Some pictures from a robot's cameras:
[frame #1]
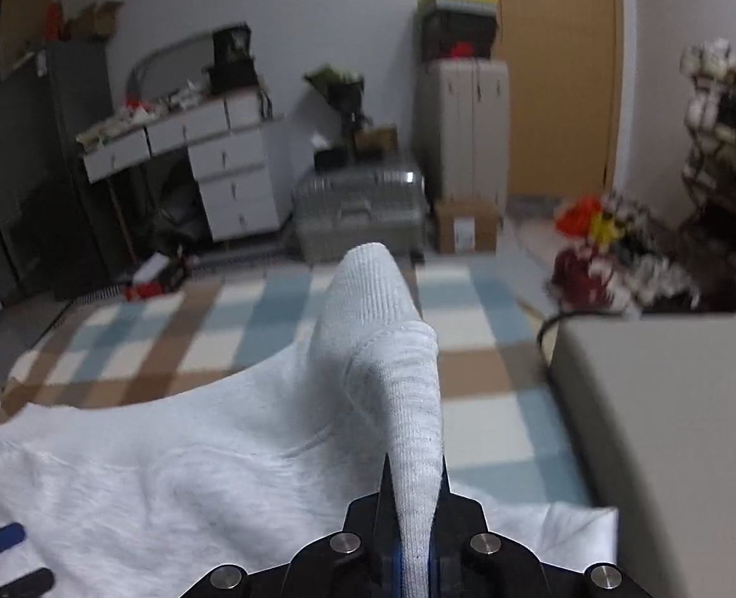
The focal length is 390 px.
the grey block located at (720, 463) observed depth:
0.15 m
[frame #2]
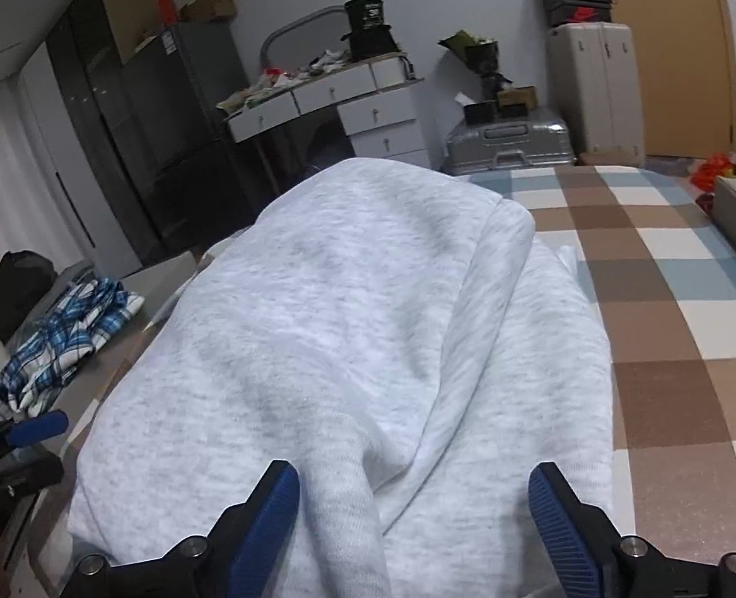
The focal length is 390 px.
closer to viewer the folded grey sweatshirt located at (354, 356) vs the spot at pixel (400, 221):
the folded grey sweatshirt located at (354, 356)
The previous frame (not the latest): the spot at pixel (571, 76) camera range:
1.54 m
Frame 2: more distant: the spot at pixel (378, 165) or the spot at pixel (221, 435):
the spot at pixel (378, 165)
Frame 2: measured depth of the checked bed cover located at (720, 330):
0.19 m
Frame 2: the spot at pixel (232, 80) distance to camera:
1.87 m
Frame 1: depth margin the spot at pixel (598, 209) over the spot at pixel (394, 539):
1.44 m
